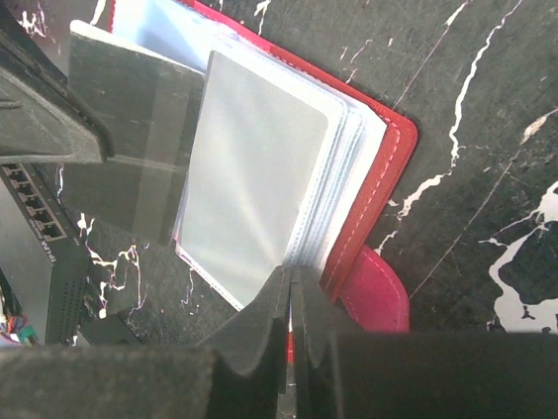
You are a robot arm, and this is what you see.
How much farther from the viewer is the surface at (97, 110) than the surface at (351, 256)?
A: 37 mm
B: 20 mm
A

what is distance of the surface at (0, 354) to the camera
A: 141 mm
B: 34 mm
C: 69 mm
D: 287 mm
B

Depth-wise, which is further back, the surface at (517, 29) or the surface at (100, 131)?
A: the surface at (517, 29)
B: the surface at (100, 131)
B

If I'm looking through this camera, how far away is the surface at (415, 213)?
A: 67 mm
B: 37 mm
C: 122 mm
C

